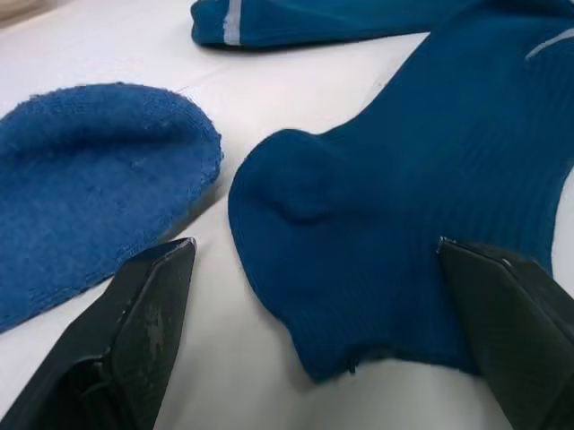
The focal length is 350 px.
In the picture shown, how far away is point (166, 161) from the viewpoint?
4.75 inches

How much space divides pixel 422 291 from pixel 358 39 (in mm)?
164

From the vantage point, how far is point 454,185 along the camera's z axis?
110 millimetres

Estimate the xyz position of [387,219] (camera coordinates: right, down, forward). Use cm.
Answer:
(2.9, 0.2, 10.2)

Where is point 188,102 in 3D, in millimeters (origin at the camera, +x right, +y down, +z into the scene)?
(-33, -39, 123)

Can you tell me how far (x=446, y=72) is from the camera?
0.15m

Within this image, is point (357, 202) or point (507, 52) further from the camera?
point (507, 52)

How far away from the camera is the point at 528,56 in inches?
6.15

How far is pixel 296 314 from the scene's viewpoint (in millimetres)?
91

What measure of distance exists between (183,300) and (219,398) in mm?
27

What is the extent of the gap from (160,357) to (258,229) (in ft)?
0.14

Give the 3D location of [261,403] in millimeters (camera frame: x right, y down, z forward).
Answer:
(-5, 44, 82)

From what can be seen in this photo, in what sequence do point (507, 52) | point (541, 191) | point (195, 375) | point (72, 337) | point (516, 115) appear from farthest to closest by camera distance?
1. point (507, 52)
2. point (516, 115)
3. point (541, 191)
4. point (195, 375)
5. point (72, 337)

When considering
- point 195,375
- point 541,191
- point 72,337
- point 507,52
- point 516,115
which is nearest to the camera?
point 72,337

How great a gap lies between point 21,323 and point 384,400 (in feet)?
0.33

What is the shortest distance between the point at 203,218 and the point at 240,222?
2.1 cm

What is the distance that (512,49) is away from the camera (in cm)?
16.0

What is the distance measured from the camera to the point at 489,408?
0.253 feet

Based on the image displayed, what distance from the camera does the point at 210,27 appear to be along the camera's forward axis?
0.670ft

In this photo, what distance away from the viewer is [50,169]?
12.1 centimetres

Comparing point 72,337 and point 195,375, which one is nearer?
point 72,337

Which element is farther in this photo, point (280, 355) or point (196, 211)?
point (196, 211)

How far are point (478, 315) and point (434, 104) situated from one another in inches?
3.61
